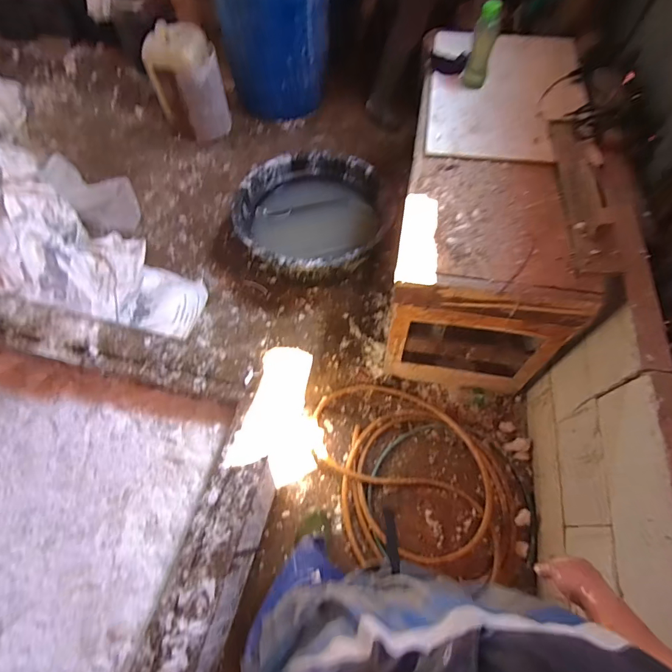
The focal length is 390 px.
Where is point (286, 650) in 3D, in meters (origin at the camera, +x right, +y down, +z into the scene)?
(-0.140, 0.890, 1.117)

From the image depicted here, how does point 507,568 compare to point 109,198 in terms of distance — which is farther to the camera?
point 109,198

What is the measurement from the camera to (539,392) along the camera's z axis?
146.5cm

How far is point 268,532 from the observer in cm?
129.4

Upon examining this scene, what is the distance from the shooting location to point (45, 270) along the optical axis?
1434 millimetres

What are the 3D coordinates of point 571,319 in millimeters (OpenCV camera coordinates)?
(640, -44, 1071)

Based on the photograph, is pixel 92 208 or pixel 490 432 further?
pixel 92 208

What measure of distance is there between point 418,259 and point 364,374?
666 millimetres

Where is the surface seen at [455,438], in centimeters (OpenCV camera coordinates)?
(44.1, 38.0, 146.2)

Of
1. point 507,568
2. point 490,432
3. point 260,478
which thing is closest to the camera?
point 260,478

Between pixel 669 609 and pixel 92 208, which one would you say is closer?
pixel 669 609

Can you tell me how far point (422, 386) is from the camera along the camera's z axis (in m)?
1.61

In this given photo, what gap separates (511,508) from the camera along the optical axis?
1311mm

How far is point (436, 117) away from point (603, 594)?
137.2cm

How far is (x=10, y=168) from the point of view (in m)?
1.59

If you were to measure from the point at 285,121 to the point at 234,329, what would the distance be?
149.6 centimetres

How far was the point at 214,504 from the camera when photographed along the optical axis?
103.7cm

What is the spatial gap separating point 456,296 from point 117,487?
1.16 metres

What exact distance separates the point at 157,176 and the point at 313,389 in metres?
1.61

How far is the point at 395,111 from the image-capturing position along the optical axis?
2481 mm

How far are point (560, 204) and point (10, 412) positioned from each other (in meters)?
1.89

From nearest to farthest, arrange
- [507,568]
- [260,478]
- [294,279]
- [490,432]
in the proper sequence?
[260,478]
[507,568]
[490,432]
[294,279]

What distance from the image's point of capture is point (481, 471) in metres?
1.36
